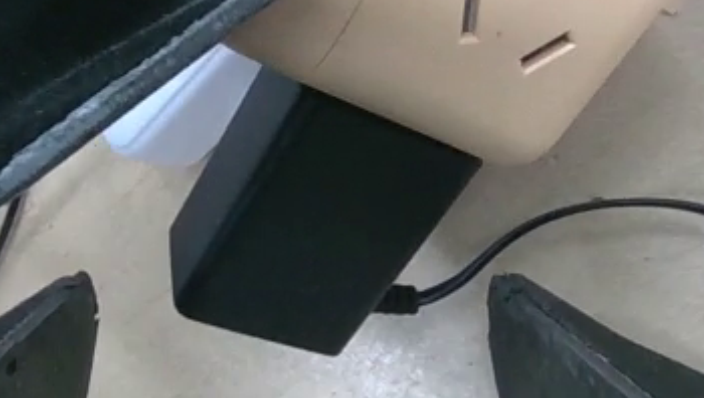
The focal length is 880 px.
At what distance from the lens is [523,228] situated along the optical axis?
0.635 feet

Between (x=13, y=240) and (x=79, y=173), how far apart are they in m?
0.04

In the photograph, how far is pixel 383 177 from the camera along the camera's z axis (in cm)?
13.4

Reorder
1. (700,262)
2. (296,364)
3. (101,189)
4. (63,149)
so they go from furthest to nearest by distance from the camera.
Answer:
(101,189) → (296,364) → (700,262) → (63,149)

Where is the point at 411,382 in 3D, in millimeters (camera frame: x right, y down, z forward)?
(13, 42, 203)

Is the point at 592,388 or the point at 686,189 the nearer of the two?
the point at 592,388

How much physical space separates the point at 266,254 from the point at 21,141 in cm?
4.9

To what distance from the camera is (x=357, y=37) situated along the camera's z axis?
0.366 ft

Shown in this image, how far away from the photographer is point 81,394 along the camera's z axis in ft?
0.46

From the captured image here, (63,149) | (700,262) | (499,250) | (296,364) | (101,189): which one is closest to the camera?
(63,149)

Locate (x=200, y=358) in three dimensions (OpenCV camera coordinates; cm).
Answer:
(-4.1, 4.2, 23.4)

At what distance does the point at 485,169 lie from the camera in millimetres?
200

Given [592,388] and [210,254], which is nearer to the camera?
[592,388]

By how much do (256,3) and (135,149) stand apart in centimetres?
12.7

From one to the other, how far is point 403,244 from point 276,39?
0.153 feet

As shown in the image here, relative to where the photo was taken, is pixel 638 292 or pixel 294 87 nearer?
pixel 294 87

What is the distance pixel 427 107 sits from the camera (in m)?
0.12

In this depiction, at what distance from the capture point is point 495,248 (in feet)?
0.64

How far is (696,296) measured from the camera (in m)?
0.18

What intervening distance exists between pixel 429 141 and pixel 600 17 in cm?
3.1

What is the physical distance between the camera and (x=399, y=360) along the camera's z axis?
206mm

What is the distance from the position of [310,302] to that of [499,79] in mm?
50

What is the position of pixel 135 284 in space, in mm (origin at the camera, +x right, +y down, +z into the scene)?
(-62, 24, 248)
